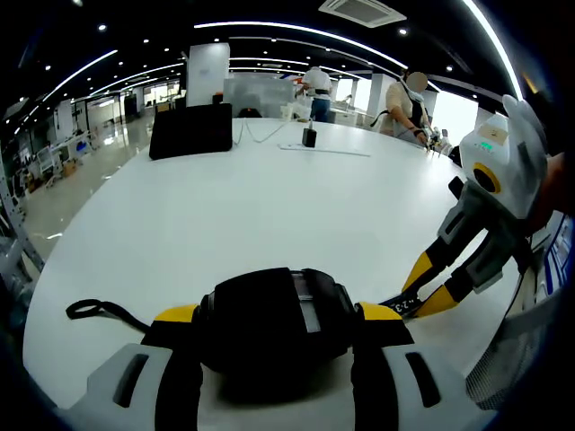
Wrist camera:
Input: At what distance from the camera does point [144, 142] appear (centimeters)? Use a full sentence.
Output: The camera is separated from point [144, 142] by 288.9cm.
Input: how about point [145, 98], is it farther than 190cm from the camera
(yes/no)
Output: Yes.
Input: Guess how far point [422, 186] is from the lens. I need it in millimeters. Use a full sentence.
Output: Along the camera's viewing axis, point [422, 186] is 438mm out.
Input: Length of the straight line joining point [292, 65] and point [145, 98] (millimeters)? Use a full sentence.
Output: As the crow flies, point [292, 65] to point [145, 98] is 4813mm.
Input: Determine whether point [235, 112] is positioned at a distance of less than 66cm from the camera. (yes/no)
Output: No.
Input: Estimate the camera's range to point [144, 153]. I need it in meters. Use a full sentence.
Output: Point [144, 153] has a depth from the camera of 0.467m.
